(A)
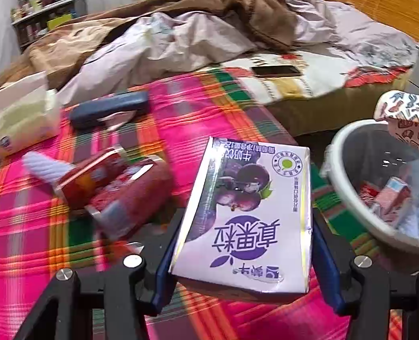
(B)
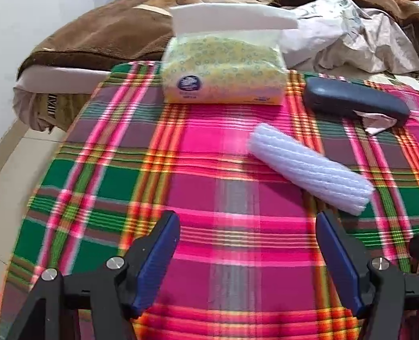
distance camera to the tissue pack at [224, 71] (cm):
23.9
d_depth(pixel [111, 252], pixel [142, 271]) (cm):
9.1
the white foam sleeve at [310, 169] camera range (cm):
18.2
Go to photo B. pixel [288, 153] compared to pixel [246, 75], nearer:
pixel [288, 153]
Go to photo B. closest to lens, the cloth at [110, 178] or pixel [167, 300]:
pixel [167, 300]
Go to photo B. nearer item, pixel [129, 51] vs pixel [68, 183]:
pixel [68, 183]
